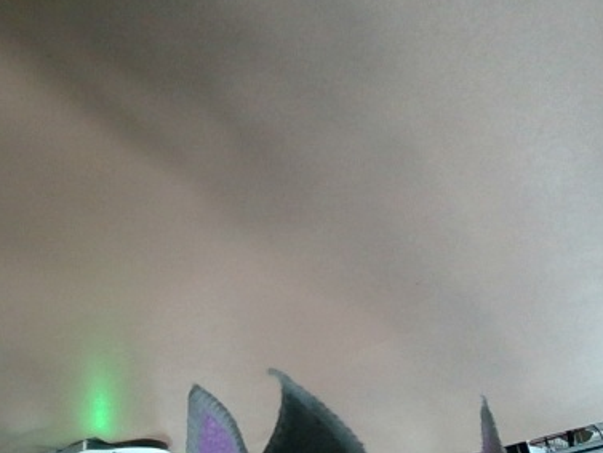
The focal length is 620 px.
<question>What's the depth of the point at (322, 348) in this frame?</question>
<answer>67.2 cm</answer>
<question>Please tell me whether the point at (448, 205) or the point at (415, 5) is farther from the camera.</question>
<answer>the point at (448, 205)</answer>
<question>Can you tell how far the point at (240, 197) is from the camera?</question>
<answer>42.6 cm</answer>
